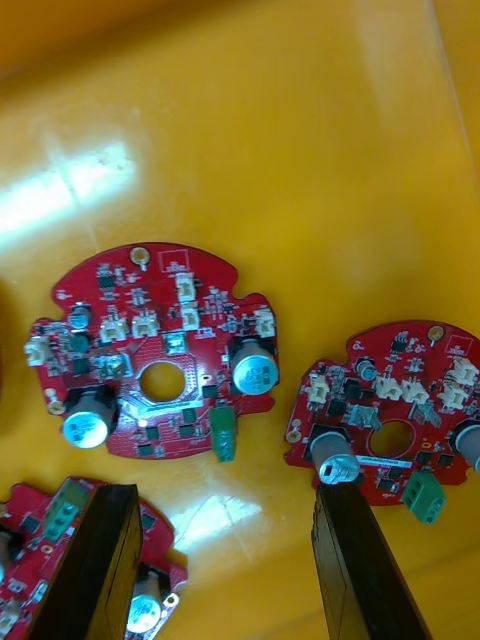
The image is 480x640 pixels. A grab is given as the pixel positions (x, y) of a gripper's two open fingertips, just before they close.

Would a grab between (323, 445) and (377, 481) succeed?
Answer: No

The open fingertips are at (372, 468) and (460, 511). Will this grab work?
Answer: Yes

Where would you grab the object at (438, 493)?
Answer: [[386, 484], [450, 496]]

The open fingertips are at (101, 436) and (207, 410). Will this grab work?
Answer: No

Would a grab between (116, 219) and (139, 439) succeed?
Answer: Yes

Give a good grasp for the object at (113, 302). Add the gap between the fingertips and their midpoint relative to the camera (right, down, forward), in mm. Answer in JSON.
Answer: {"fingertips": [[76, 223], [83, 450]], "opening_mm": 89, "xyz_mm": [-57, 13, 148]}

